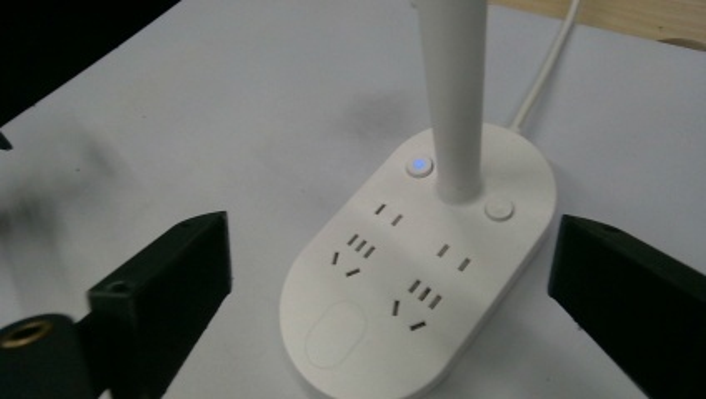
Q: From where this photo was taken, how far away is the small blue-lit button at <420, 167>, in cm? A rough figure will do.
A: about 22 cm
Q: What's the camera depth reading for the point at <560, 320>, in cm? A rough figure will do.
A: about 18 cm
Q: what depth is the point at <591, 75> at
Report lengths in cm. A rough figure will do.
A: about 25 cm
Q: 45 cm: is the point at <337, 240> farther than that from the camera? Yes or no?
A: no
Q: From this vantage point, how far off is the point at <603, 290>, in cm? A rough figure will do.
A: about 8 cm
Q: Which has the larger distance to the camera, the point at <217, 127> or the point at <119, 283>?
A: the point at <217, 127>
